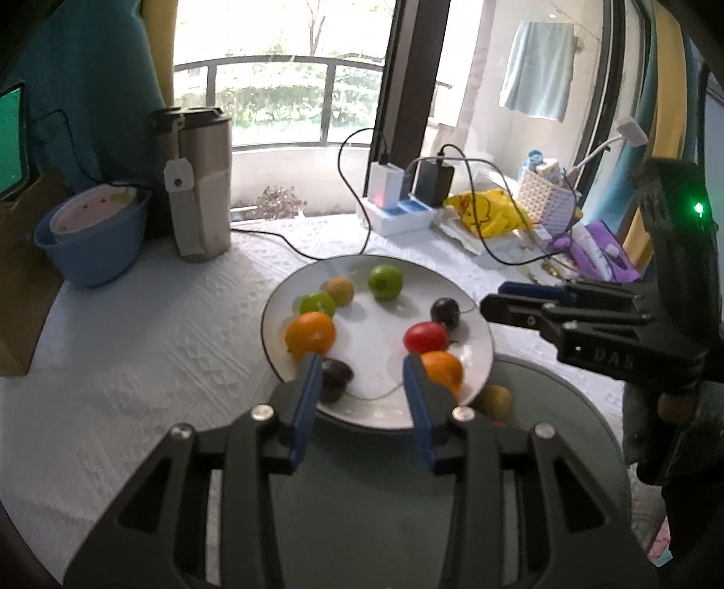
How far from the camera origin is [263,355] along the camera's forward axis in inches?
7.95

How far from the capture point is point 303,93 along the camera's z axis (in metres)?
1.43

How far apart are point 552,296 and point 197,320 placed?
0.28m

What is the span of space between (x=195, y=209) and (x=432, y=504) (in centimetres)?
30.5

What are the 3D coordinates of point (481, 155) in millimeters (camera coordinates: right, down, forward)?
(991, -1112, 1904)

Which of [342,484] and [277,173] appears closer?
[342,484]

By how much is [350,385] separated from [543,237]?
394mm

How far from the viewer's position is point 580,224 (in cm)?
34.1

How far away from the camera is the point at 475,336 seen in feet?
0.70

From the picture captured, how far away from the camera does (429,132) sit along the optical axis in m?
1.82

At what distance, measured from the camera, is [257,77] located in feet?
4.06

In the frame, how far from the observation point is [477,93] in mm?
1590

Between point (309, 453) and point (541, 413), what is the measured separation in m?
0.19

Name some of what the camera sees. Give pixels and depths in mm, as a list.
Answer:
- white plate [376,408]: 173 mm

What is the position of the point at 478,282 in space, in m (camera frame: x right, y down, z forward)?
(0.143, -0.011, 0.312)

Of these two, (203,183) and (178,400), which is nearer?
(178,400)

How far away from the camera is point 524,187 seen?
1.372 feet

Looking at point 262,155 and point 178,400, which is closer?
point 178,400
